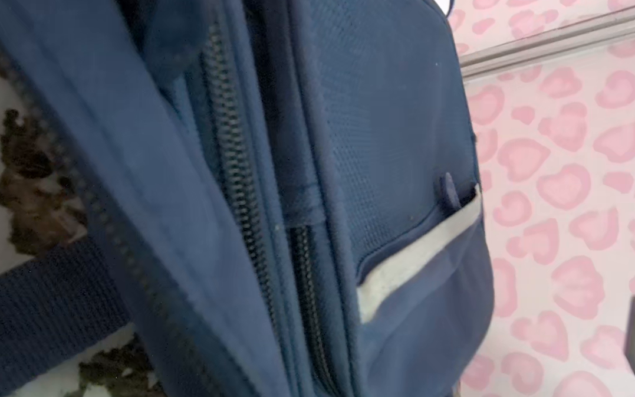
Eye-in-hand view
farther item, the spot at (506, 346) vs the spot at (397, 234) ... the spot at (506, 346)
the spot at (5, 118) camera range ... 110 millimetres
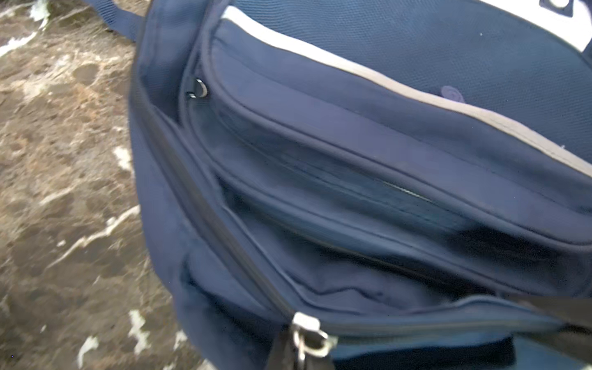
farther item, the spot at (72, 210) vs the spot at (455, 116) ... the spot at (72, 210)
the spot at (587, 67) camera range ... 164 millimetres
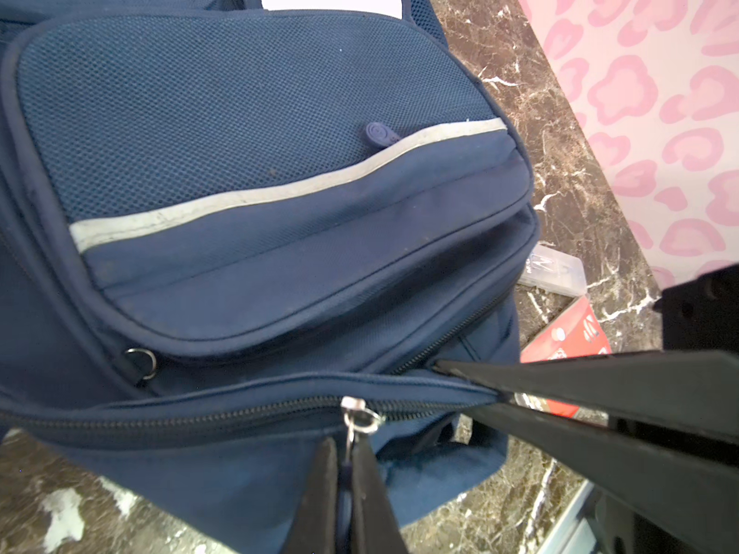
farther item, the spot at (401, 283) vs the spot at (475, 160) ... the spot at (475, 160)
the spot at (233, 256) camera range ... 108 millimetres
